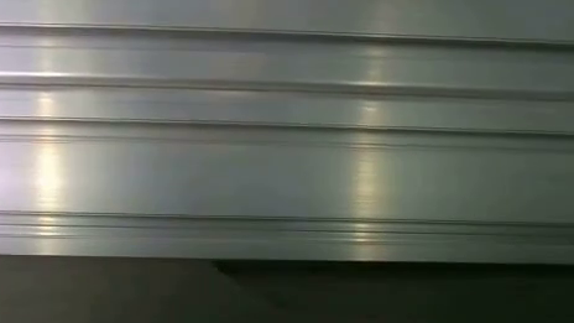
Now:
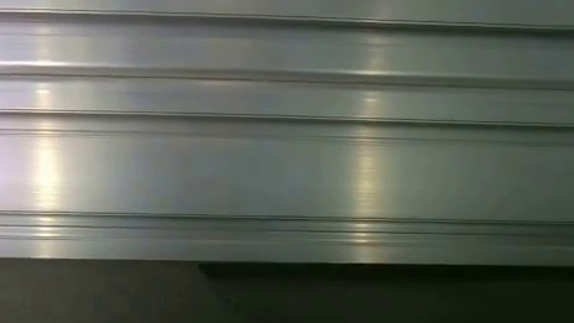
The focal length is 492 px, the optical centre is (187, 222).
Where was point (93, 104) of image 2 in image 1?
[97, 112]
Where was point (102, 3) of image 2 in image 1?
[106, 16]
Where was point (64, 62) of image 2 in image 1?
[69, 73]
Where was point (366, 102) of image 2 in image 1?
[367, 110]
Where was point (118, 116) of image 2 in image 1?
[121, 127]
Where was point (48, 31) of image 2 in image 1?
[54, 44]
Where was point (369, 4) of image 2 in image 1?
[370, 18]
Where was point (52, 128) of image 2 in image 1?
[56, 134]
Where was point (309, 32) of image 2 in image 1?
[311, 45]
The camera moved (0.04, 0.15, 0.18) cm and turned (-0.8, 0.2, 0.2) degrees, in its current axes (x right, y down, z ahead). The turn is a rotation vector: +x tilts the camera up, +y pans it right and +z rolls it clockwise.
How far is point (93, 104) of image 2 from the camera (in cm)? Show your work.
Same point in image 1: (97, 112)
Lens distortion: small
Without the rotation = (97, 112) rotated by (0.8, -0.2, -0.2) degrees = (95, 105)
Shift in x = 95 - 93 = 2 px, too small to triangulate
Depth ≈ 20.5 cm
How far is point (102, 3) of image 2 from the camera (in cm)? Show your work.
Same point in image 1: (106, 16)
Lens distortion: small
Without the rotation = (106, 16) rotated by (0.8, -0.2, -0.2) degrees = (103, 8)
Shift in y = 8 - 3 = 5 px, too small to triangulate
Depth ≈ 19.3 cm
